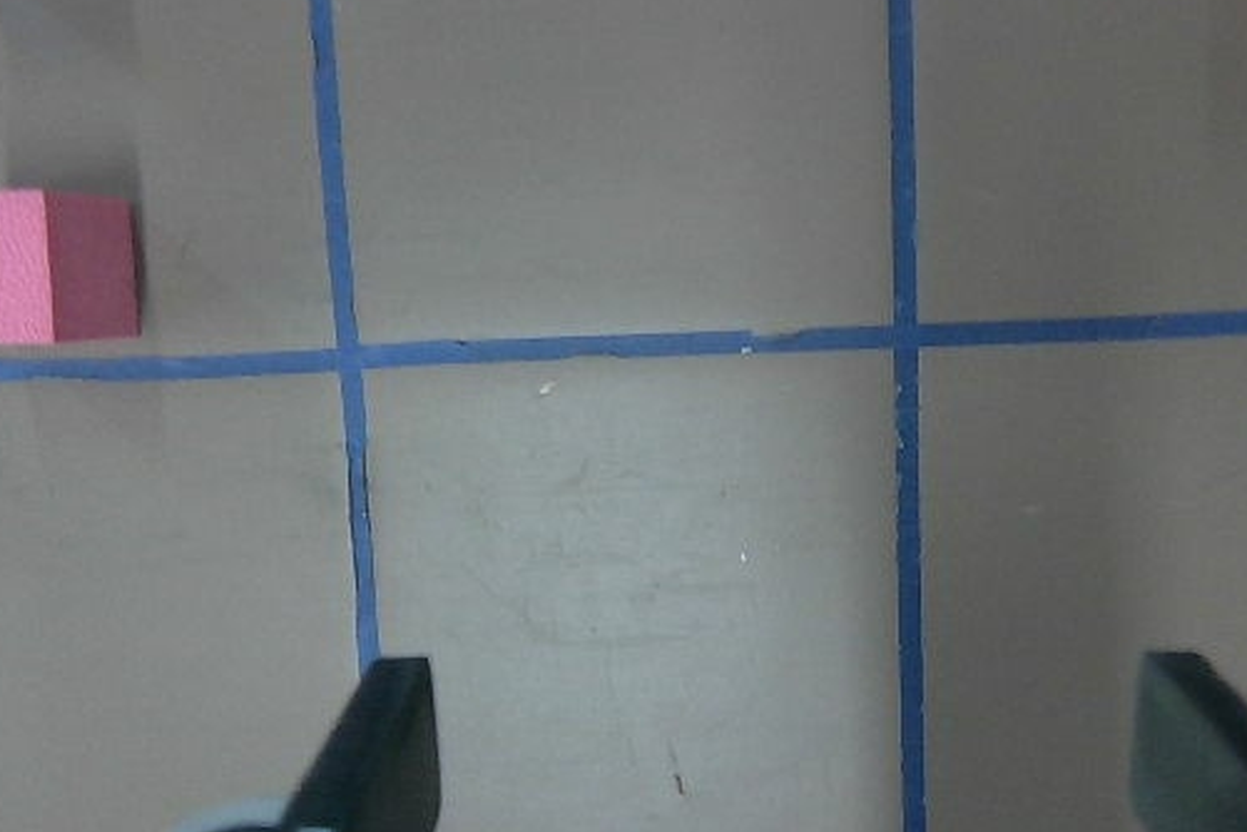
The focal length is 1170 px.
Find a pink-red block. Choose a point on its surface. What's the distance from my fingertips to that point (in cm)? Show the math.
Where the fingertips would meet: at (784, 677), depth: about 15.9 cm
Pink-red block: at (13, 267), depth: about 45.6 cm
Ahead = object depth - fingertip depth = 45.6 - 15.9 = 29.7 cm
Right of the fingertips: about -28.1 cm
Down from the fingertips: about -8.8 cm
Straight-line distance = sqrt(ahead^2 + right^2 + down^2) = sqrt(29.7^2 + (-28.1)^2 + (-8.8)^2) = 41.8 cm
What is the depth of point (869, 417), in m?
0.49
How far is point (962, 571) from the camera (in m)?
0.49
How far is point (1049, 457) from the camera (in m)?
0.48
